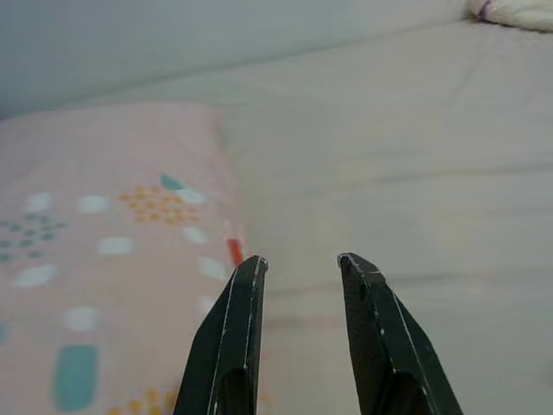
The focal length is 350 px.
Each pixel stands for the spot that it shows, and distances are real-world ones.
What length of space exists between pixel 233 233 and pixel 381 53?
70.9cm

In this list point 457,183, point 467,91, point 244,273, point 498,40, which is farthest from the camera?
point 498,40

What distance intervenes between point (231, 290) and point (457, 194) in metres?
0.392

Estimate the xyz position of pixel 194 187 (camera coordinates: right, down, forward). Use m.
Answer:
(-0.076, -0.019, 0.323)

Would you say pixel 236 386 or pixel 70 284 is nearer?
pixel 236 386

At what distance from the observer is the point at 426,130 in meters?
0.527

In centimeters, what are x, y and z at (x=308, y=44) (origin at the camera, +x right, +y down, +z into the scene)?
(7.5, -41.7, 89.9)

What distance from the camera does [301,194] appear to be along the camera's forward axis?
439 millimetres

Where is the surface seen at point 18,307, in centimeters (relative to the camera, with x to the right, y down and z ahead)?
(-13.1, 5.0, 17.8)

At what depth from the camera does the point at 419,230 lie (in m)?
0.371

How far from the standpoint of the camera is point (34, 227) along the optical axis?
0.233m

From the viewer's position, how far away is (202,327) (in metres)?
0.076

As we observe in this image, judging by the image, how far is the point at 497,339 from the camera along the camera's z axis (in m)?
0.274

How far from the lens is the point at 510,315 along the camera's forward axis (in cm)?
28.7

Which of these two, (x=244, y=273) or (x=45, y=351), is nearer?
(x=244, y=273)

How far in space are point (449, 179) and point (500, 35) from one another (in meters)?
0.680

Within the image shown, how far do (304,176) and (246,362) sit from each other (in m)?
0.409

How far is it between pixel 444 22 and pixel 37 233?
1140 millimetres

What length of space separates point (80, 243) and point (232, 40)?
0.743m

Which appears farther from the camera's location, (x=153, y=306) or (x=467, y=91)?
(x=467, y=91)

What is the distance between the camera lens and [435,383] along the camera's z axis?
0.210 ft

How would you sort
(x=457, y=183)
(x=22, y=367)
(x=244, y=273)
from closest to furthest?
1. (x=244, y=273)
2. (x=22, y=367)
3. (x=457, y=183)

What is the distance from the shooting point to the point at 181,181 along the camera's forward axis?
1.054ft
